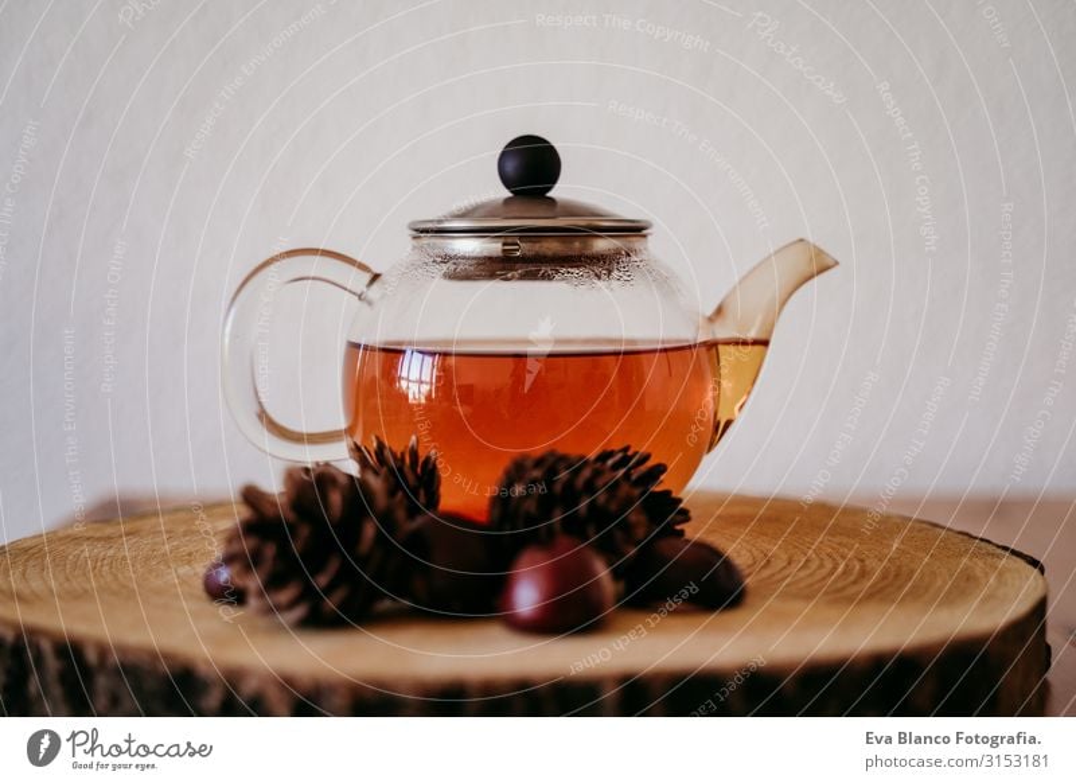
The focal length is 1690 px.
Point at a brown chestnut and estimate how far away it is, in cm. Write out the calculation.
Pixel: (557, 588)
Endpoints: (502, 603), (609, 575)
Size in the image = √((609 - 502)² + (603 - 575)²) = 111 px
Physical size ≈ 3.2 cm
Distance = focal length · physical size / size in the image = 1690 · 3.2 / 111 = 48.7 cm
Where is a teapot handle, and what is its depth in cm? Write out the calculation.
Pixel: (253, 337)
Endpoints: (266, 452), (293, 250)
Size in the image = √((293 - 266)² + (452 - 250)²) = 204 px
Physical size ≈ 6.5 cm
Distance = focal length · physical size / size in the image = 1690 · 6.5 / 204 = 53.8 cm
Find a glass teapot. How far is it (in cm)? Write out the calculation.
Pixel: (523, 341)
Endpoints: (222, 357), (830, 265)
Size in the image = √((830 - 222)² + (357 - 265)²) = 615 px
Physical size ≈ 19.3 cm
Distance = focal length · physical size / size in the image = 1690 · 19.3 / 615 = 53.0 cm
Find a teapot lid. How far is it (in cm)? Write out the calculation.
Pixel: (529, 201)
Endpoints: (408, 225), (647, 222)
Size in the image = √((647 - 408)² + (225 - 222)²) = 239 px
Physical size ≈ 7.4 cm
Distance = focal length · physical size / size in the image = 1690 · 7.4 / 239 = 52.3 cm
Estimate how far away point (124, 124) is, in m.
0.68
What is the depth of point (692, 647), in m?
0.48
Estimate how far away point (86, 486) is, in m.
0.70
